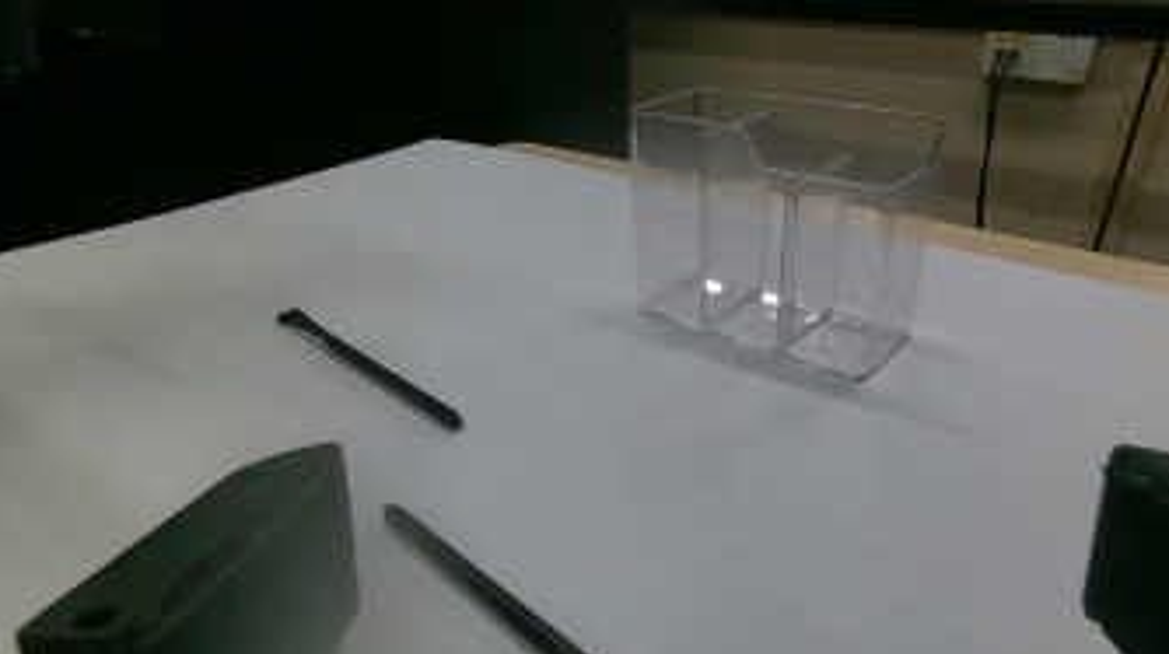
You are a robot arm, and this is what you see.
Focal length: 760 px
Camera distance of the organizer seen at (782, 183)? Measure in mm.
308

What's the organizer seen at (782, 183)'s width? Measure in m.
0.13

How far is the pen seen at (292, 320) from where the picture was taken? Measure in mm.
382

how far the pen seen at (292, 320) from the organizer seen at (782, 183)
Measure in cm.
25

